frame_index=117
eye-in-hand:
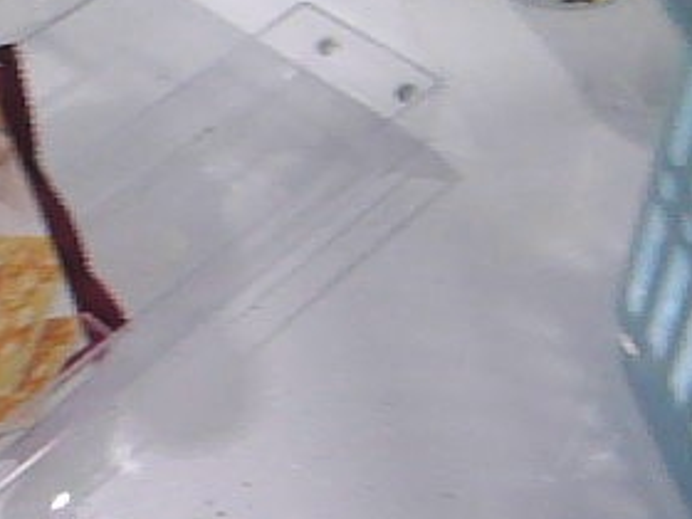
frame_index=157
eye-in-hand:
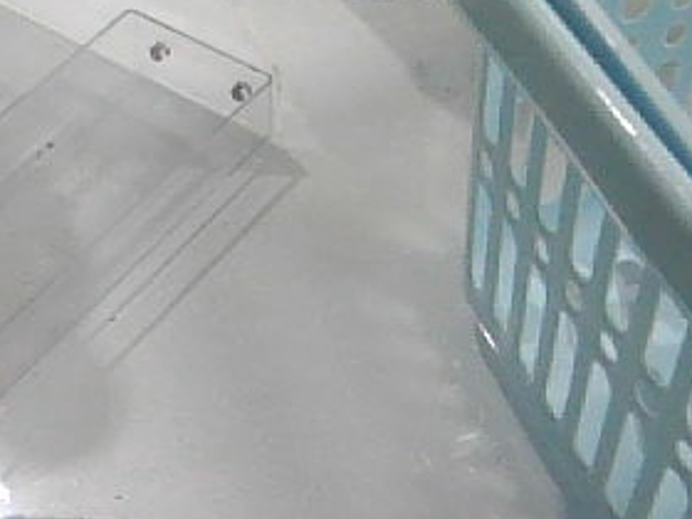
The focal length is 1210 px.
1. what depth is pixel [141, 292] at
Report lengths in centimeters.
46.8 cm
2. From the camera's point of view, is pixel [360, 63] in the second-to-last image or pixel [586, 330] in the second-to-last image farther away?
pixel [360, 63] in the second-to-last image
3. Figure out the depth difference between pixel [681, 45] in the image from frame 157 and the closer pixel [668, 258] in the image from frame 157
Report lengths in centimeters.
19.6 cm
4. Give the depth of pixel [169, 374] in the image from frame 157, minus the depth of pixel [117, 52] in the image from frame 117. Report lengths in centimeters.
-11.8 cm
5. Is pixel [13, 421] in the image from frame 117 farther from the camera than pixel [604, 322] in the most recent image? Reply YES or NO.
YES
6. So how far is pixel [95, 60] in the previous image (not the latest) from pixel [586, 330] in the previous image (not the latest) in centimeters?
25.4 cm
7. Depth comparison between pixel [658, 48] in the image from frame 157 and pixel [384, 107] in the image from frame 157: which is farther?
pixel [384, 107] in the image from frame 157
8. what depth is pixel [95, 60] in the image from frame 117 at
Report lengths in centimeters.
55.6 cm
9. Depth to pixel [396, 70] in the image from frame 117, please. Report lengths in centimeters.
55.7 cm
